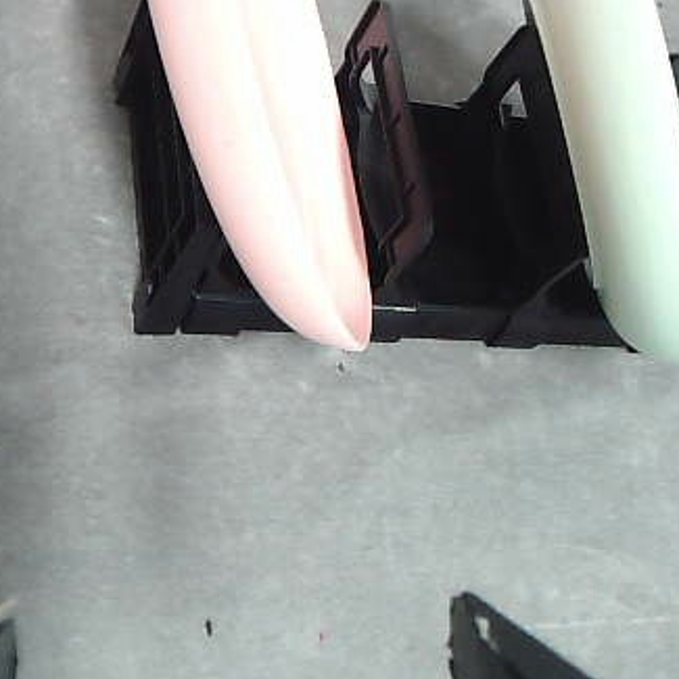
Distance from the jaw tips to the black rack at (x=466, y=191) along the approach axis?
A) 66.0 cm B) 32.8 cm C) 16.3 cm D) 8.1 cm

B

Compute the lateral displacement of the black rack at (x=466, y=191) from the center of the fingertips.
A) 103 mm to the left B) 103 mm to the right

B

